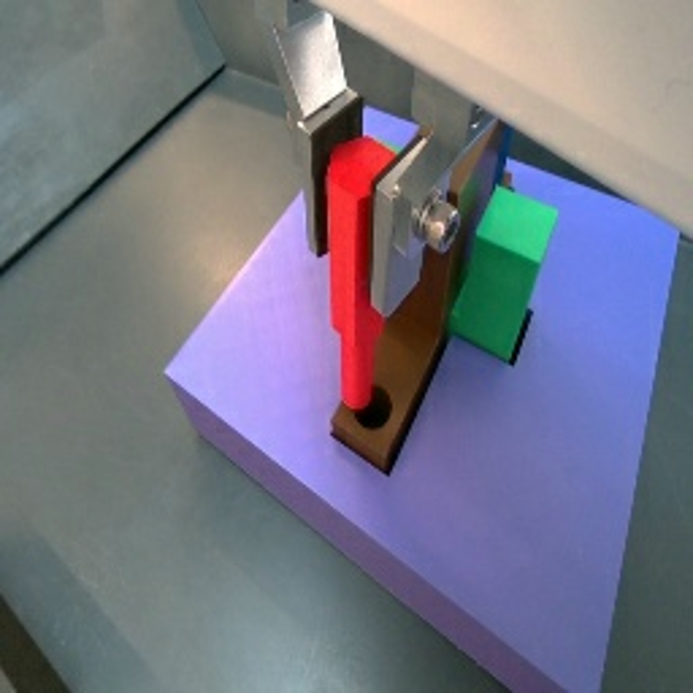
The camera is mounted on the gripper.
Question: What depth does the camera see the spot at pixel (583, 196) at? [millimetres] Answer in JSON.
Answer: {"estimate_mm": 281}

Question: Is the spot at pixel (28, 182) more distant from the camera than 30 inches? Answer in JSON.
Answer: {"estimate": false}

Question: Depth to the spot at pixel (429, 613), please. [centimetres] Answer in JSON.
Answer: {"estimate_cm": 20.4}

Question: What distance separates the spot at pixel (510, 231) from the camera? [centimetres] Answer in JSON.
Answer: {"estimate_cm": 19.3}

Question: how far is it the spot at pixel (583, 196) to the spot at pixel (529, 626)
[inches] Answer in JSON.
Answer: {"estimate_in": 8.5}

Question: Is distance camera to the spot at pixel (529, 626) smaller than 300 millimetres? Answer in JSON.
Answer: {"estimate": true}

